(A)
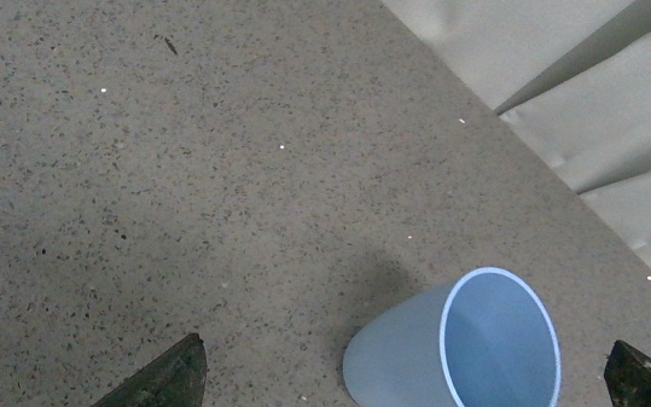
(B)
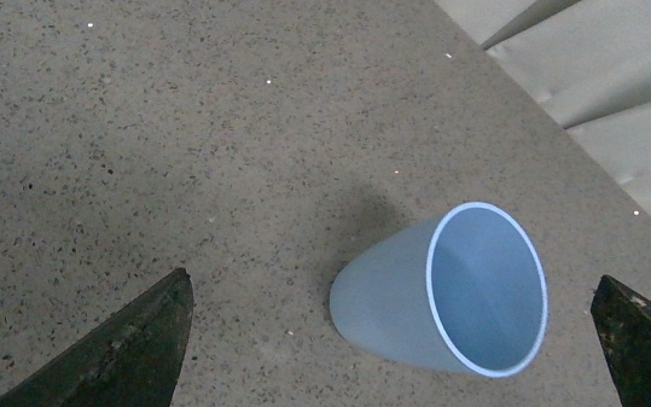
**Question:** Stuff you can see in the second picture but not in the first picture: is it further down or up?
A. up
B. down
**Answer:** B.

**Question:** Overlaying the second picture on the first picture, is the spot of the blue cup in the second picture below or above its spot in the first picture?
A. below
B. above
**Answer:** B.

